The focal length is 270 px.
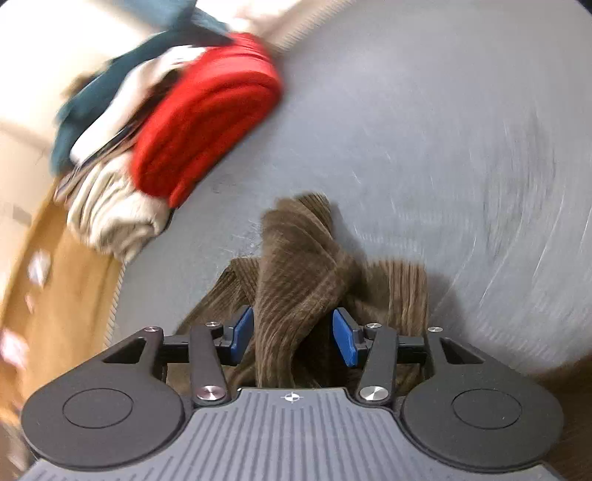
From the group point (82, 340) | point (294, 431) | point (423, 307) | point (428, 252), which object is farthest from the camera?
point (82, 340)

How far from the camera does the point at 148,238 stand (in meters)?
1.202

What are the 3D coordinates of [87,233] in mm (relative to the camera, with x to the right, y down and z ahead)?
(-913, -80, 1024)

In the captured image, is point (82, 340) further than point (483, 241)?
Yes

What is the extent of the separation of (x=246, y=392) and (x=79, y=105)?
1.363 m

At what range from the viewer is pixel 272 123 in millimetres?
715

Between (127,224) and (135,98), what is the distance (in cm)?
54.2

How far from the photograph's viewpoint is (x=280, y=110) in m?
0.714

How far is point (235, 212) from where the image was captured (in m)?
0.641

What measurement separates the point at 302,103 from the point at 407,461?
2.377 ft

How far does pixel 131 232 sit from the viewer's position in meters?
1.113

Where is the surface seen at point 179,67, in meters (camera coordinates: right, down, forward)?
(-0.358, -0.596, 0.714)

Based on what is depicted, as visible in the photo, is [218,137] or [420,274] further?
[218,137]

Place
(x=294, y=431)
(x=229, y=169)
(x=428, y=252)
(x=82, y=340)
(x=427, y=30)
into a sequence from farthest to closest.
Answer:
(x=82, y=340) → (x=229, y=169) → (x=427, y=30) → (x=428, y=252) → (x=294, y=431)

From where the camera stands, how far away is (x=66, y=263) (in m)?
1.083

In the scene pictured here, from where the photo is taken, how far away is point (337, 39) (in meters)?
0.668

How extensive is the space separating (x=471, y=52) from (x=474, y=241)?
34.7 cm

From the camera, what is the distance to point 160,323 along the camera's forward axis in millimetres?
734

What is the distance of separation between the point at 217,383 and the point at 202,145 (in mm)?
891

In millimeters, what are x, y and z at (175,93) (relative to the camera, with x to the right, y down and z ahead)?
(-363, -504, 739)

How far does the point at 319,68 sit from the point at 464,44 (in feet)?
1.452

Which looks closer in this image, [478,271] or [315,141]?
[478,271]

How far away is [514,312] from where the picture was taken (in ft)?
0.603
